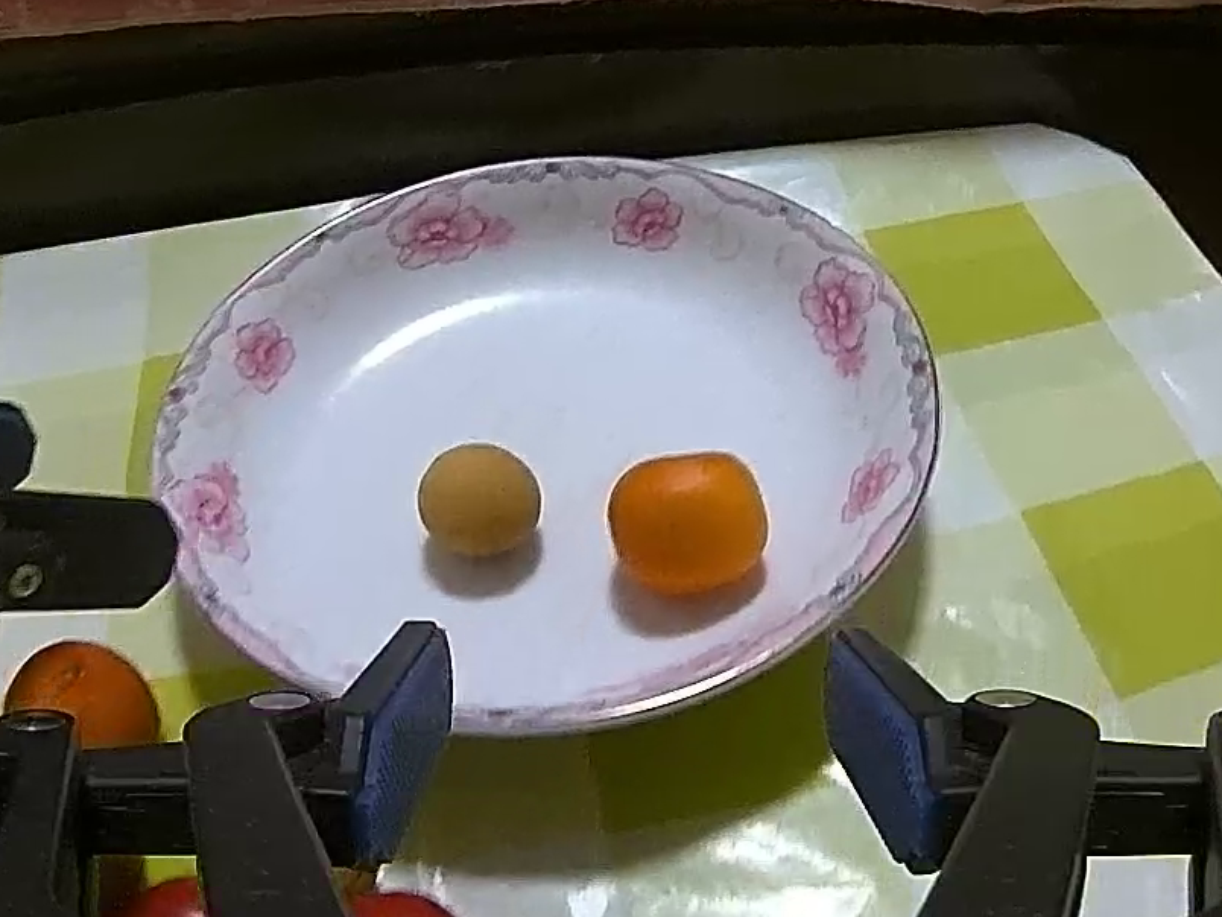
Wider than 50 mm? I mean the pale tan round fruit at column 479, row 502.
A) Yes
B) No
B
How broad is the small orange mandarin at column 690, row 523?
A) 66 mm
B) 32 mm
B
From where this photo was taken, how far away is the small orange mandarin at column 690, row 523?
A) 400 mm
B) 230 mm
B
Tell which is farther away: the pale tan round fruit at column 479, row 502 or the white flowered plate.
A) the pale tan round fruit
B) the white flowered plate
B
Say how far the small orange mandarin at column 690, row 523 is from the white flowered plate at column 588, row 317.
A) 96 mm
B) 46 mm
A
